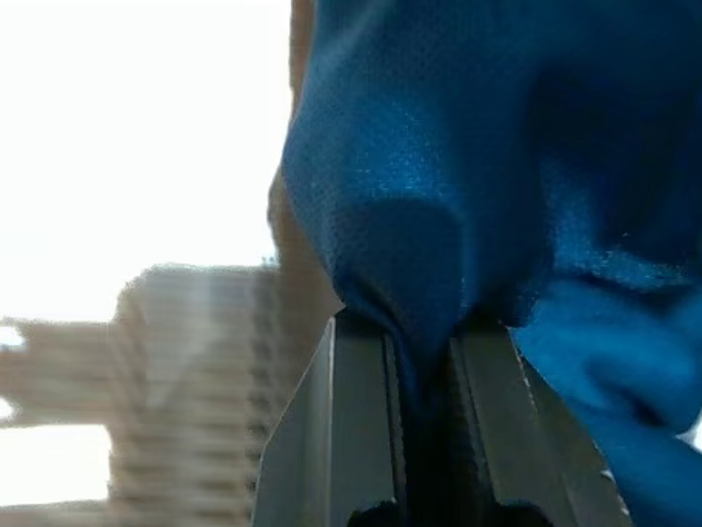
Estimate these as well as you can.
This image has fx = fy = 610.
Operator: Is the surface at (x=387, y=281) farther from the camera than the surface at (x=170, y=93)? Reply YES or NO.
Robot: NO
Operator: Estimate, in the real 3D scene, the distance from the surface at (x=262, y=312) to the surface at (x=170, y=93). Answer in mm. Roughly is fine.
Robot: ~52 mm
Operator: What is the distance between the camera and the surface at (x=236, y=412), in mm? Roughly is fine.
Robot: ~123 mm
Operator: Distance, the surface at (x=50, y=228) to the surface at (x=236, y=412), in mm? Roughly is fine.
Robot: ~53 mm
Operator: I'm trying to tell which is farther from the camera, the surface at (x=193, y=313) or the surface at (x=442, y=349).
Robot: the surface at (x=193, y=313)
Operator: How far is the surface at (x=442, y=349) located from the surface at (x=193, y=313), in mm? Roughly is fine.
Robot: ~59 mm
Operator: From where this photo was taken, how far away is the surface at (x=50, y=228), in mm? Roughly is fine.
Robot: ~122 mm
